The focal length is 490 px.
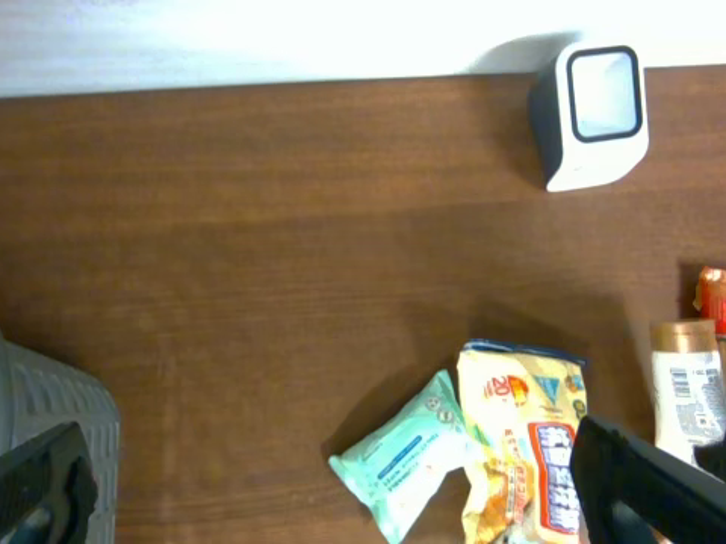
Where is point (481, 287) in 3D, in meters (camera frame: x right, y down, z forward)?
(0.116, 0.016, 0.494)

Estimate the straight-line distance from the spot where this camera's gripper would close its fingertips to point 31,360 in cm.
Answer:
24.8

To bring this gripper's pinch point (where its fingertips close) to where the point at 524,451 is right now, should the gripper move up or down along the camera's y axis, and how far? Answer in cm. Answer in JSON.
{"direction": "down", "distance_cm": 11.3}

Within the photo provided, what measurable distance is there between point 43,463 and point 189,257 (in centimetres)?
40.1

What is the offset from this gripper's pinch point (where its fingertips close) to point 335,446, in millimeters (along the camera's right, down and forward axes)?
(-19, 123, 344)

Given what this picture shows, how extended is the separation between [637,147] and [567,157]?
7.0cm

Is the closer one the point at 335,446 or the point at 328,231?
the point at 335,446

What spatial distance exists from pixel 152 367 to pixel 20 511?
1.276ft

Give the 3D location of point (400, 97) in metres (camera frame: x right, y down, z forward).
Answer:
(0.039, -0.188, 0.530)

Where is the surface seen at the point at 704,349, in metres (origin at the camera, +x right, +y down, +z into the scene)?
(0.297, 0.068, 0.442)

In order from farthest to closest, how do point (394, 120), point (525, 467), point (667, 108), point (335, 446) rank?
1. point (667, 108)
2. point (394, 120)
3. point (335, 446)
4. point (525, 467)

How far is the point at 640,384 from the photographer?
49.3 centimetres

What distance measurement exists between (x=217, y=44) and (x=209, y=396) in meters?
0.325

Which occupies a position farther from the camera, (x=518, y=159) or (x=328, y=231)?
(x=518, y=159)

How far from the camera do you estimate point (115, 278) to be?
0.446 metres

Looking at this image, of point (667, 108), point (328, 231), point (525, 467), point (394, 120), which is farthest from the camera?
point (667, 108)

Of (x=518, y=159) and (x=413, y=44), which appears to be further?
(x=518, y=159)

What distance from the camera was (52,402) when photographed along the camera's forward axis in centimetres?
27.0

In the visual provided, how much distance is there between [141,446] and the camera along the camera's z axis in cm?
41.6

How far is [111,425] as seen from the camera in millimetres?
390

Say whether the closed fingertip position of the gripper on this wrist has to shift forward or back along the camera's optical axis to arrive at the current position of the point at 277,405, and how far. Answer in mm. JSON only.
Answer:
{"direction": "forward", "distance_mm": 346}

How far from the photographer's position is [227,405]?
1.426ft

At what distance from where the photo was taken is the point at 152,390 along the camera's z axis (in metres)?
0.428

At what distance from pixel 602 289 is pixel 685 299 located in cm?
9.0

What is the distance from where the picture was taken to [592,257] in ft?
1.698

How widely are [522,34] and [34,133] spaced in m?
0.497

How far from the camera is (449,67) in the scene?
1.747 feet
